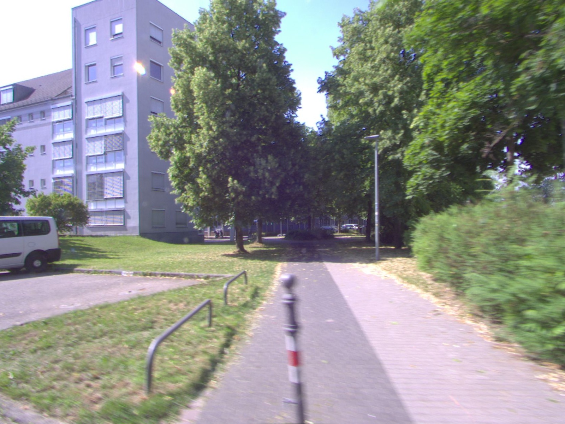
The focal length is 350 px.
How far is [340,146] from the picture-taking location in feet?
51.6

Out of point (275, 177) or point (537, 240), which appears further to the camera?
point (275, 177)

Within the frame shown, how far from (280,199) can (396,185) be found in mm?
5105

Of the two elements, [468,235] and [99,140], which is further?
[99,140]

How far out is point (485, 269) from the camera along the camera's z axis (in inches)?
202

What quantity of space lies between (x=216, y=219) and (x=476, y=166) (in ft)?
39.6

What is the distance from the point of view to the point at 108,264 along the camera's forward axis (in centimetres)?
1254

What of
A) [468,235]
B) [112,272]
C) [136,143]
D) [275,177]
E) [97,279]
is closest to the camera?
[468,235]

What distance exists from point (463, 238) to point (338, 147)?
976 centimetres

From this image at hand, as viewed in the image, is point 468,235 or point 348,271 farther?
point 348,271

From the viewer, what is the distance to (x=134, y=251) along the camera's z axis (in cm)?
1966

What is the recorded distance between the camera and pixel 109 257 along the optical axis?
16.2 meters

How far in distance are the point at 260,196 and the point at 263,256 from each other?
10.0 ft

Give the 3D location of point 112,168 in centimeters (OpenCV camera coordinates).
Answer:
(-1438, -353, 2986)

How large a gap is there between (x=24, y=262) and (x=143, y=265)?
13.3 ft

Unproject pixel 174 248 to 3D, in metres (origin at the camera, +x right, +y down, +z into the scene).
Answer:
(-7.06, 2.29, 22.82)

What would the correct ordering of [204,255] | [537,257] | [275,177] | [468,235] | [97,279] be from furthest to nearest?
[204,255]
[275,177]
[97,279]
[468,235]
[537,257]

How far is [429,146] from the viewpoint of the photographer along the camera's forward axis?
10.3m

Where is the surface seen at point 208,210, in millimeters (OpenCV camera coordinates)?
(-3285, -51, 15595)

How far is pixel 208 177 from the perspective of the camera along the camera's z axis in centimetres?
1470

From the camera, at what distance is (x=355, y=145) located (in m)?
15.9

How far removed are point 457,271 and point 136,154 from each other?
91.1 feet

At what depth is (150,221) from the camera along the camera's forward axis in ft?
96.6
